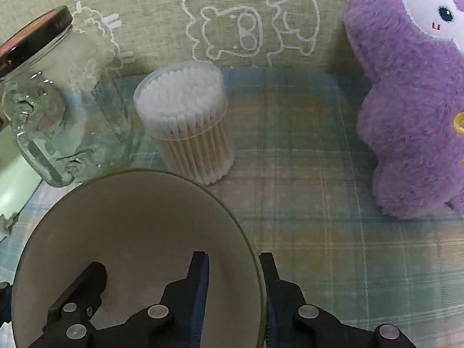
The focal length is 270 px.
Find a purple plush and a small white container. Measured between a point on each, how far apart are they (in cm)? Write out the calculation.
Purple plush: at (422, 28), depth ≈ 9.9 cm
Small white container: at (181, 104), depth ≈ 14.0 cm
Difference across the image ≈ 14.1 cm
Depth difference = 14.0 − 9.9 = 4.1 cm
Total distance = √(difference across the image² + depth difference²) = √(14.1² + 4.1²) = 14.7 cm
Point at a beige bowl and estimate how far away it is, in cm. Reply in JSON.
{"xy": [143, 224], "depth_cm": 13.5}
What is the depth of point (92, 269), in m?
0.129
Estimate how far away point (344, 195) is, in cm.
17.5
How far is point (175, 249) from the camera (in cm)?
13.8
